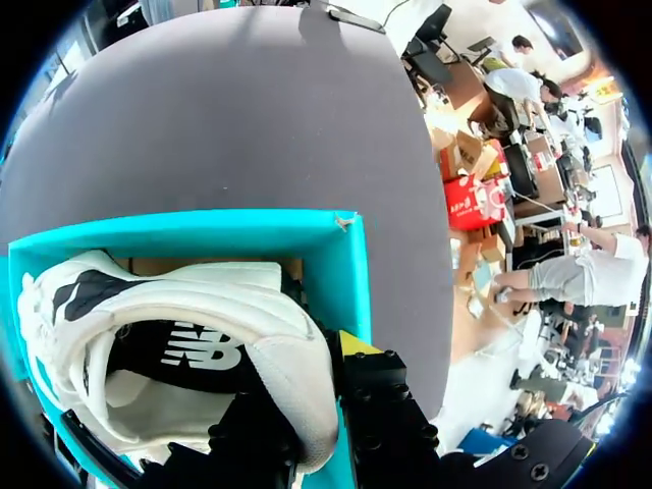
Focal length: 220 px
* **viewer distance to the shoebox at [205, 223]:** 3 in
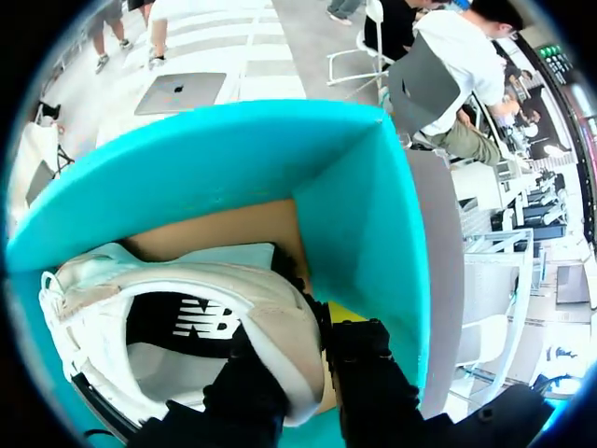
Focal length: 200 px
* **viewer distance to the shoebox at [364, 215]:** 4 in
